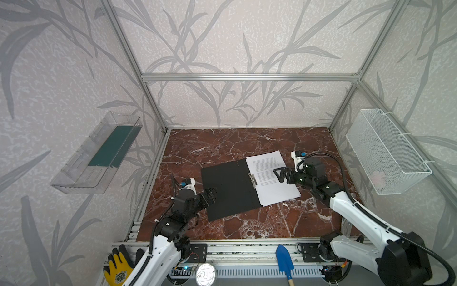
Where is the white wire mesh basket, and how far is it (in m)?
(396, 171), 0.620 m
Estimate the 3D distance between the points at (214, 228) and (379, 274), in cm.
61.1
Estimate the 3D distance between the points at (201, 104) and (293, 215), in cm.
83.7
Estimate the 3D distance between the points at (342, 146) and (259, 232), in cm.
80.2
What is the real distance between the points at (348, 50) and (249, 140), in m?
0.720
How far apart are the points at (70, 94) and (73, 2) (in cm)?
31.7
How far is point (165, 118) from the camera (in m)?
1.207
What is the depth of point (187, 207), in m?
0.625
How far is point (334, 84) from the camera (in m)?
1.032
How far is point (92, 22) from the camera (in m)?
0.672
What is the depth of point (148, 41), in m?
0.834
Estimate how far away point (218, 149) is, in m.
1.121
